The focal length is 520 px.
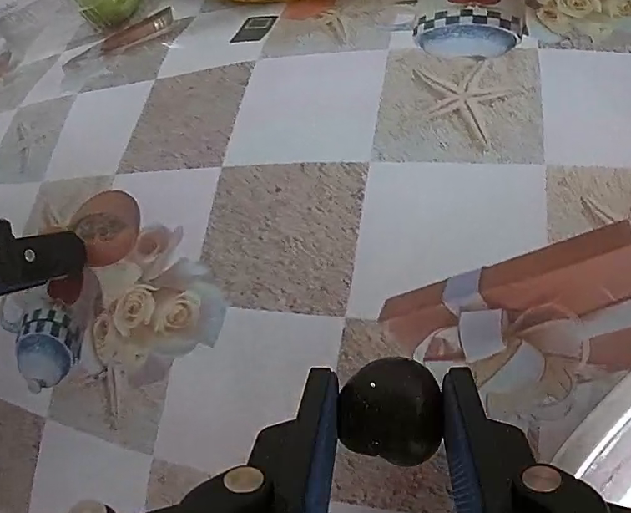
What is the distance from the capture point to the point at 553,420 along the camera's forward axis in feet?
0.442

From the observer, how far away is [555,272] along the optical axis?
0.153 metres

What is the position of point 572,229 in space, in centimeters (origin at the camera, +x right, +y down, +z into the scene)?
(8.5, -0.9, 15.6)

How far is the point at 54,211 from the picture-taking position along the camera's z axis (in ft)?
0.831

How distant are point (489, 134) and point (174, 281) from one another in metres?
0.137

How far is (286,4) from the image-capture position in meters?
0.258

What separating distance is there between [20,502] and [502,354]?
8.47 inches

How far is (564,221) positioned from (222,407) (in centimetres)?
13.5

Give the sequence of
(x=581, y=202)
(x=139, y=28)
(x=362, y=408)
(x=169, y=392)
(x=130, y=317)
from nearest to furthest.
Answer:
(x=362, y=408) → (x=581, y=202) → (x=169, y=392) → (x=130, y=317) → (x=139, y=28)

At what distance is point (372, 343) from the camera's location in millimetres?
165

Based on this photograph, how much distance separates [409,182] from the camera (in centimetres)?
18.5

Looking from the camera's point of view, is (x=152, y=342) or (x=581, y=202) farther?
(x=152, y=342)

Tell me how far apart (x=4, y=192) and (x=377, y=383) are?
0.279 m

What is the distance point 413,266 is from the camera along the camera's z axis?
17.1cm

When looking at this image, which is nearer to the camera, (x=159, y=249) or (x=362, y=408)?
(x=362, y=408)

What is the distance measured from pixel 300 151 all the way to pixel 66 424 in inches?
6.08

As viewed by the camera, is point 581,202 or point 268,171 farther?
point 268,171

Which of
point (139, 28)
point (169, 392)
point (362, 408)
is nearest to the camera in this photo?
point (362, 408)

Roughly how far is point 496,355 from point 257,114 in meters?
0.146

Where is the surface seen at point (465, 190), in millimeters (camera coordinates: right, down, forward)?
(53, -24, 176)

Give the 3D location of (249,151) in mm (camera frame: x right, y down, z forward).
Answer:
(-29, -45, 217)

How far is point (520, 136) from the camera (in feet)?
0.580

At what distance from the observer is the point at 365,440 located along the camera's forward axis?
0.114 meters
